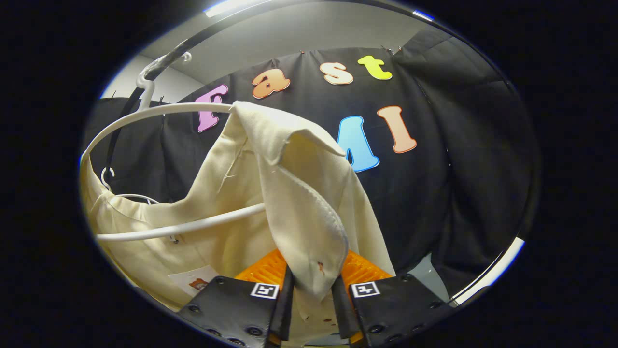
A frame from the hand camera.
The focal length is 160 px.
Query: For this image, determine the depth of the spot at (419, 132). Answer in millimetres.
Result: ~679 mm
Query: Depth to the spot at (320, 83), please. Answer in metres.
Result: ~0.643 m
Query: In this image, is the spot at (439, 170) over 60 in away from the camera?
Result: nope
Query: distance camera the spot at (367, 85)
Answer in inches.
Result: ~26.1 in
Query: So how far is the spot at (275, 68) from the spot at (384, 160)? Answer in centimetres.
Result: ~81.1 cm
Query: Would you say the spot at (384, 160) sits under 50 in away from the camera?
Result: yep
